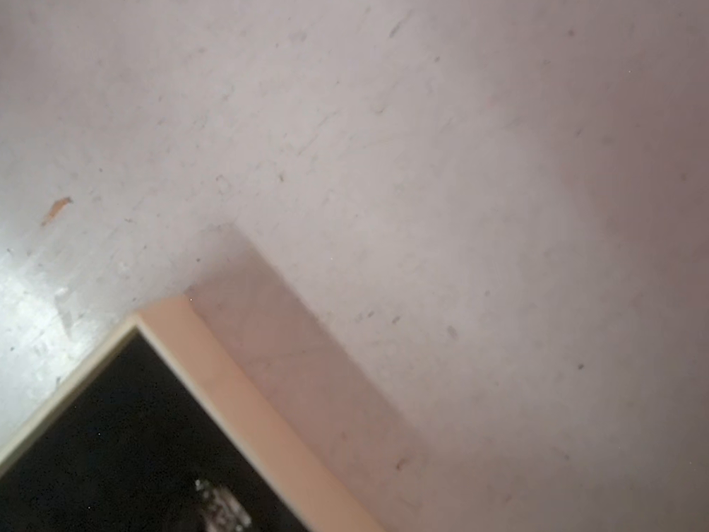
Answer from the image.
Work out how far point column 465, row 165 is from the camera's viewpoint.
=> around 11.6 cm
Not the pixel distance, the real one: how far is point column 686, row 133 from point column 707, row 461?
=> around 6.7 cm
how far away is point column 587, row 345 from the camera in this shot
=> around 12.3 cm
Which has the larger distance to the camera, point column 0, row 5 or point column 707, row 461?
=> point column 707, row 461
